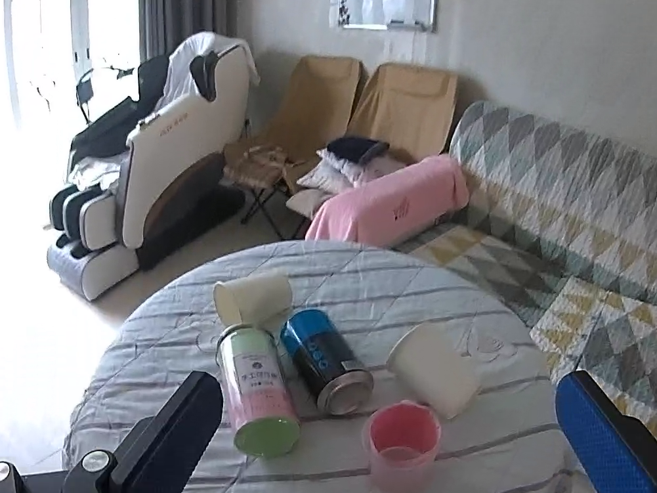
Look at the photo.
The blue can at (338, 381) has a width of 58 millimeters.
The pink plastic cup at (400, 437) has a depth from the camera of 354 millimeters.
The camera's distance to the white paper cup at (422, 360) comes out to 406 millimeters.
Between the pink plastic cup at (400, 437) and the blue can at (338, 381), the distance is 81 millimeters.
